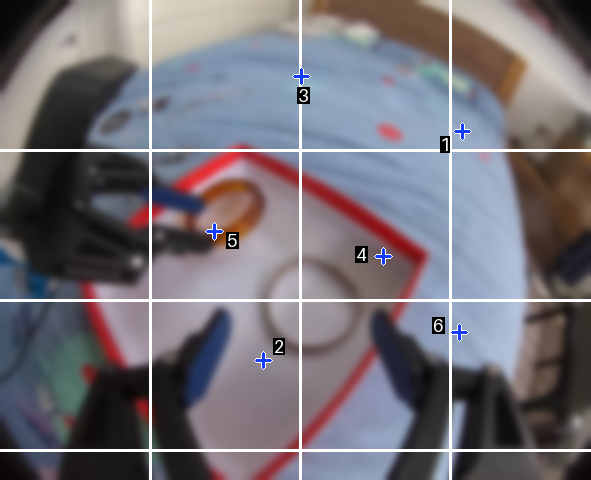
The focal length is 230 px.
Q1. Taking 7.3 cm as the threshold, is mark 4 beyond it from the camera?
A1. yep

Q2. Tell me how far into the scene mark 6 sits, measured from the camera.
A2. Close to 16.0 cm.

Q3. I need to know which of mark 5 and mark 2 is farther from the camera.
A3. It's mark 5.

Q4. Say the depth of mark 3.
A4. The depth is 40.5 cm.

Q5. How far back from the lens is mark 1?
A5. It's about 42.1 cm away.

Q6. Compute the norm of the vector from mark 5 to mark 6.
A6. Straight line: 24.1 cm.

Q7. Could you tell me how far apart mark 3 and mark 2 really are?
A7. Best guess: 54.1 cm.

